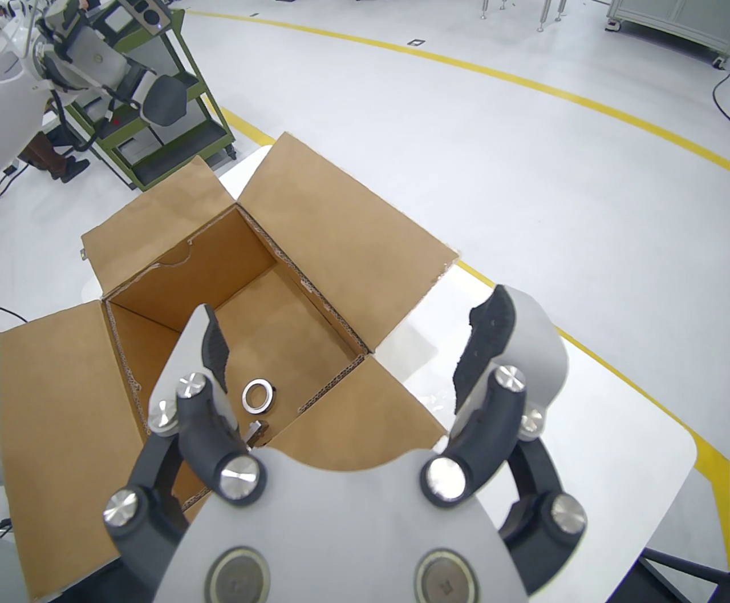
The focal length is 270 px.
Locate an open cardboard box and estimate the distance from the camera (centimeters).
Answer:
(336, 227), 29.7 centimeters

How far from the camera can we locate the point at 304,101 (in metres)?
1.884

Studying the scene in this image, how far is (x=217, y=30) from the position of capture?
2929mm

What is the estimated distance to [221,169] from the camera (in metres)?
1.646

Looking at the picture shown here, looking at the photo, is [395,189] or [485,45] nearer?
[395,189]

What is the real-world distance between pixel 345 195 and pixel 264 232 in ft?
0.419

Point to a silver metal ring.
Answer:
[258,396]

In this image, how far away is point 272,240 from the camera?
35.0 centimetres

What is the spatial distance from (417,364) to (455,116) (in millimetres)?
1725

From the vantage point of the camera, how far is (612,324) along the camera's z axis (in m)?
0.922

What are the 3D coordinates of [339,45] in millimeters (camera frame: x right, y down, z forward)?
(-111, -2111, 2251)

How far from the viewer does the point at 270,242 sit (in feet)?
1.148

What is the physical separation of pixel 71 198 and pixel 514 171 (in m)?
2.872

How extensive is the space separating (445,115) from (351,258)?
175.5 centimetres

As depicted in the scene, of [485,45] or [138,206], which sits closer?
[138,206]

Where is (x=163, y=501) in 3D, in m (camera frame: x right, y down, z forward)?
(-0.049, 0.056, 0.067)

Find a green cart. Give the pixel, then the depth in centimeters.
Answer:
(164, 143), 158.0 centimeters

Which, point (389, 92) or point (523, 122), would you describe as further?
point (389, 92)

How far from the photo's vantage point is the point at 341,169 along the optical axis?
30.7 centimetres

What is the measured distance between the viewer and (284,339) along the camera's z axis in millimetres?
450
